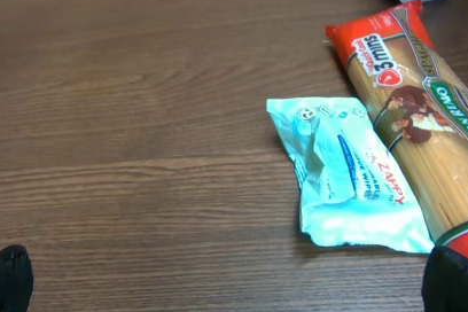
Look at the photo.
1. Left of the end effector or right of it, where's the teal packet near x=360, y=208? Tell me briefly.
Hmm, right.
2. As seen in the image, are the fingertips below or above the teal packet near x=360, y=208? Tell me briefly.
The fingertips appear below the teal packet near x=360, y=208 in the image.
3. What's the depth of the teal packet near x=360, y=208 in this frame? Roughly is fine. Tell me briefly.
23 cm, roughly.
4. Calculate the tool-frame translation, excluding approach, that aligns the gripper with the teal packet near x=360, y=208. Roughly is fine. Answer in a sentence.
Move 9 cm right and 7 cm down.
